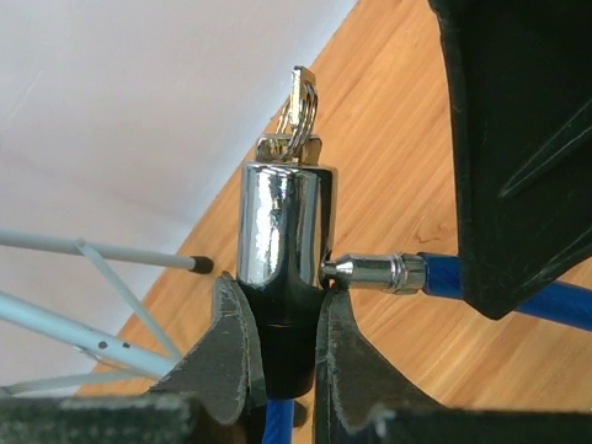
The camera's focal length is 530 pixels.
Please tell me the depth of the surface at (x=92, y=174) as seen from the camera. Answer in cm.
63.7

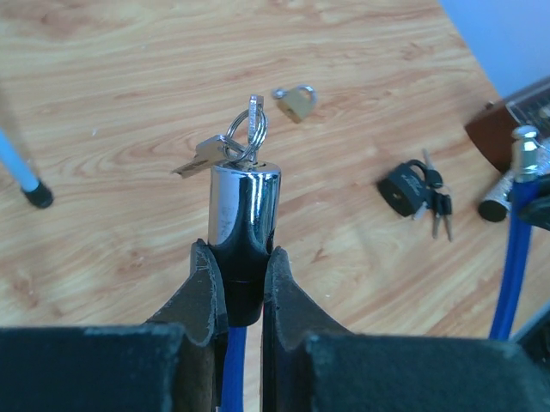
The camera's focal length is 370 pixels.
Please tell me the depth of the surface at (x=3, y=270) as seen from the camera. Answer in cm.
28.4

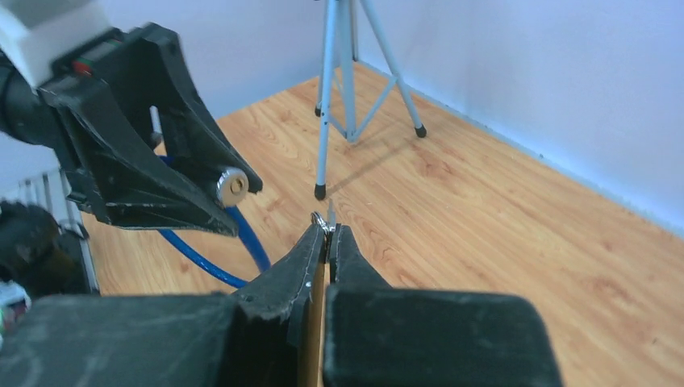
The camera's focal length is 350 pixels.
Please tell me the depth of the surface at (x=402, y=126) as seen from the camera. Answer in cm.
71.6

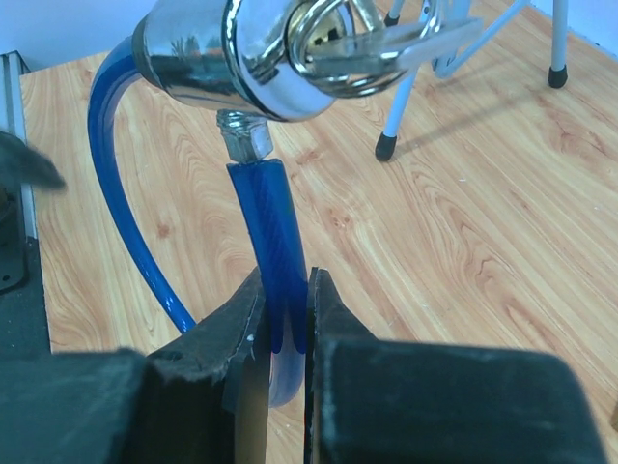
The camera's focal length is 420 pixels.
Please tell me the depth of the surface at (x=61, y=345) as seen from the camera. Answer in cm.
33.7

